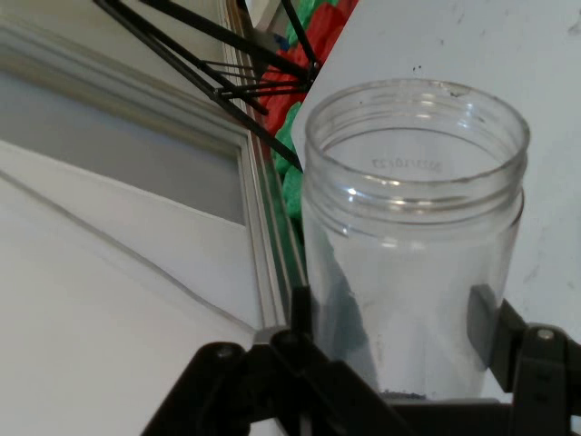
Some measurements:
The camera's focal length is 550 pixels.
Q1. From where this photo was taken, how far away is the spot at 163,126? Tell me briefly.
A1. I'd estimate 109.2 cm.

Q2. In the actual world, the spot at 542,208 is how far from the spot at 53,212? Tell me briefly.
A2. Roughly 61.9 cm.

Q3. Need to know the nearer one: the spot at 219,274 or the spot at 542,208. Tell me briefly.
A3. The spot at 542,208 is closer to the camera.

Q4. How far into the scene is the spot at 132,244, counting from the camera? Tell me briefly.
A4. Roughly 76.9 cm from the viewpoint.

